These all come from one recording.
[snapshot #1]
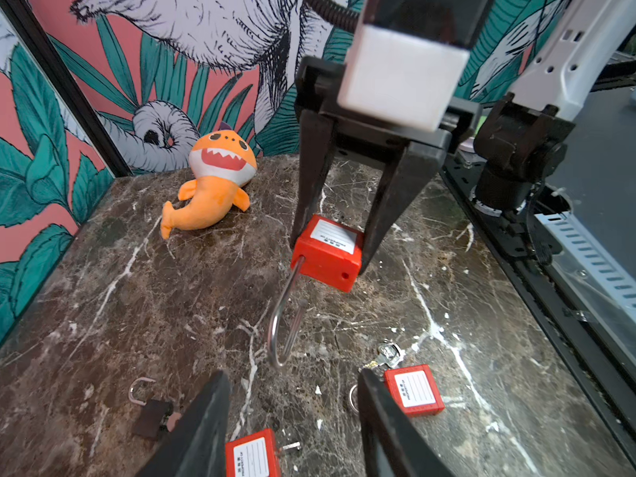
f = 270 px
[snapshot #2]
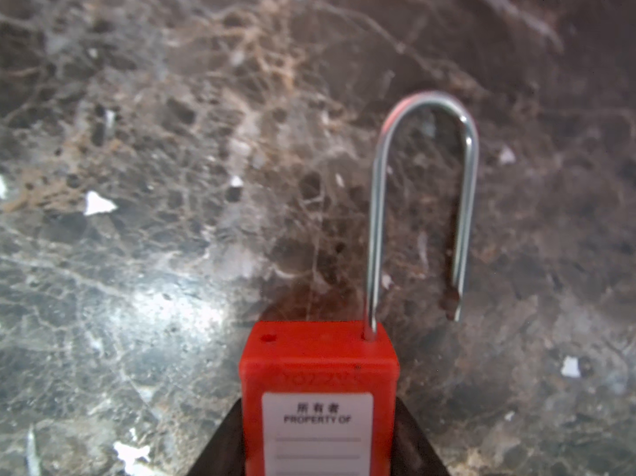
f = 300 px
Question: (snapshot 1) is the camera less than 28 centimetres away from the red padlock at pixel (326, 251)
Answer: Yes

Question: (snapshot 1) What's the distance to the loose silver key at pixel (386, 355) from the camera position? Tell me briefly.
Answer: Roughly 31.6 centimetres from the viewpoint.

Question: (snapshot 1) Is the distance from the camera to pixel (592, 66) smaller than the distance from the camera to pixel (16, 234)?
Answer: Yes

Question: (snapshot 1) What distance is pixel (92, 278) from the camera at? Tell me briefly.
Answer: Roughly 41.1 centimetres.

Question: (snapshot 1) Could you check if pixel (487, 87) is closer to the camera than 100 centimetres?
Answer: Yes

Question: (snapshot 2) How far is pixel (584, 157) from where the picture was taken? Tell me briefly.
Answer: Estimated at 8.1 centimetres.

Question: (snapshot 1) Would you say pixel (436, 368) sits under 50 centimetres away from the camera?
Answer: Yes

